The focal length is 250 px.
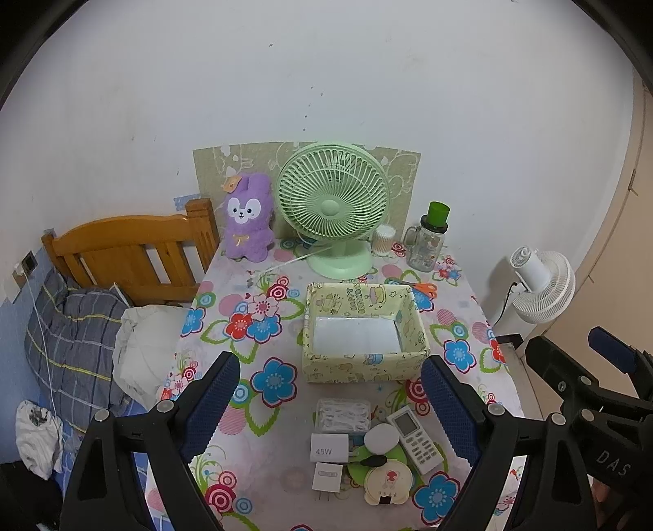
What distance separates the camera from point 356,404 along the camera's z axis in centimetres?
37.4

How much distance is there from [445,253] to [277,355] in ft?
1.915

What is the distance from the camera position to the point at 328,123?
1.683 ft

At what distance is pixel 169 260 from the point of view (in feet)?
2.365

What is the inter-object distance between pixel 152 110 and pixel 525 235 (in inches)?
51.33

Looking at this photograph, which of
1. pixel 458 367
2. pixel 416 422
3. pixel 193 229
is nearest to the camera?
pixel 416 422

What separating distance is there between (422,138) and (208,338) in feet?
2.279

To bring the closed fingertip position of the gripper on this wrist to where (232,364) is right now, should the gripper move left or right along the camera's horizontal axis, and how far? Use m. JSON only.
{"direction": "left", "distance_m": 0.045}

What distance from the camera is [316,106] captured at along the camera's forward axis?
479 millimetres

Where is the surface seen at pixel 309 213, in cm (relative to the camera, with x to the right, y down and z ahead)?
(-3.7, -13.5, 45.3)

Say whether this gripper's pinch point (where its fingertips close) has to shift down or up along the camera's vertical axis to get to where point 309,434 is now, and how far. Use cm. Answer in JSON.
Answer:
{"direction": "down", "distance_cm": 20.4}

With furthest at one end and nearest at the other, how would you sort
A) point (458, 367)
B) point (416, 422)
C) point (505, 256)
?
1. point (505, 256)
2. point (458, 367)
3. point (416, 422)

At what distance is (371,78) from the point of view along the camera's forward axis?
428mm

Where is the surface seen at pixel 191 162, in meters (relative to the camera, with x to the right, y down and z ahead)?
(-0.373, -0.331, 0.541)

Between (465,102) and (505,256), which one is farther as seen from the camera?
(505,256)

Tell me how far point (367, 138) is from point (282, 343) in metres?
0.516

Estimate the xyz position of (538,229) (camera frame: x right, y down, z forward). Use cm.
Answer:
(83.9, -22.4, 72.6)

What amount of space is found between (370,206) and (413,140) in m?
0.290

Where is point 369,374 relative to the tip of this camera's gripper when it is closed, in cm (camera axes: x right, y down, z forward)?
(6.5, 11.0, 25.9)

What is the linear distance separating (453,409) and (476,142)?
2.398ft

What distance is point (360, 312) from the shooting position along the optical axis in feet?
1.645

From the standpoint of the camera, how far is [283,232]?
72.0 centimetres

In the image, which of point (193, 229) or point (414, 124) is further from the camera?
point (193, 229)

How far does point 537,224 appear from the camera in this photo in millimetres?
709

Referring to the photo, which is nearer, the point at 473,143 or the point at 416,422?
the point at 416,422

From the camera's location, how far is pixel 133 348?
0.480 meters

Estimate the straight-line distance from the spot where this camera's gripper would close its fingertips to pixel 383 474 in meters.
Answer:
0.302
